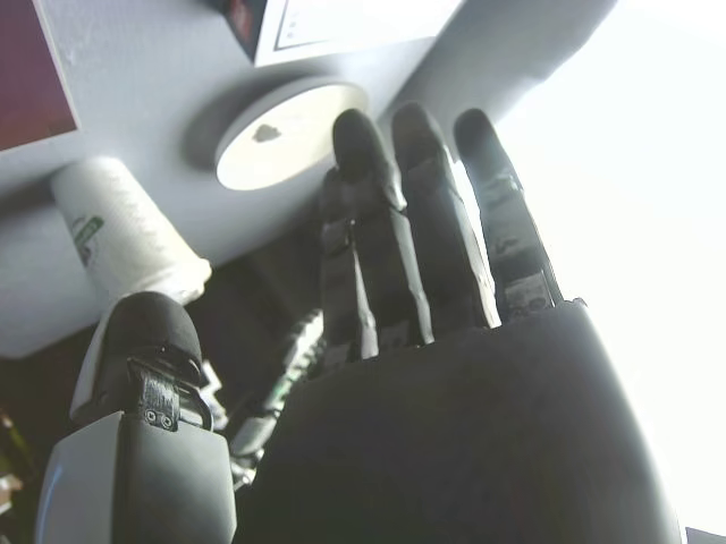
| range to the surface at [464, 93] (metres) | 0.528 |
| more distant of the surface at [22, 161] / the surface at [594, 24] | surface at [594, 24] |
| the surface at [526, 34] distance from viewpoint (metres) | 0.445 |
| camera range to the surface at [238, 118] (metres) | 0.370 |
